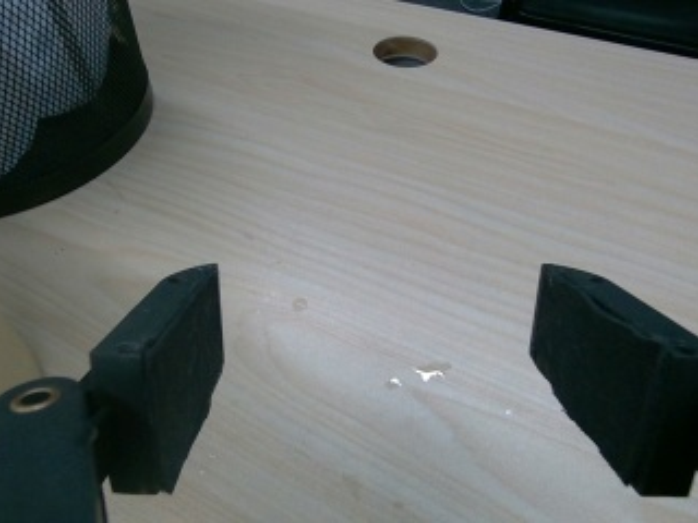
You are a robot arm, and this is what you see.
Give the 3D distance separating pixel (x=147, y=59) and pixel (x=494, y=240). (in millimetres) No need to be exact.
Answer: 291 mm
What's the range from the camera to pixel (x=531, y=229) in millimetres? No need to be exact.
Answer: 250 mm
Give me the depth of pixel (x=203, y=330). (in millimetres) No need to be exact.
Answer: 87 mm
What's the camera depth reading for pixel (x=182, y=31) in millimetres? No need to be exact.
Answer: 384 mm
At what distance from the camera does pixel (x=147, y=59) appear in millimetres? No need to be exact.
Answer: 355 mm
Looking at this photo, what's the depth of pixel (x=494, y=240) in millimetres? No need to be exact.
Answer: 245 mm
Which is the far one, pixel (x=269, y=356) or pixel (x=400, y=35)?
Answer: Pixel (x=400, y=35)
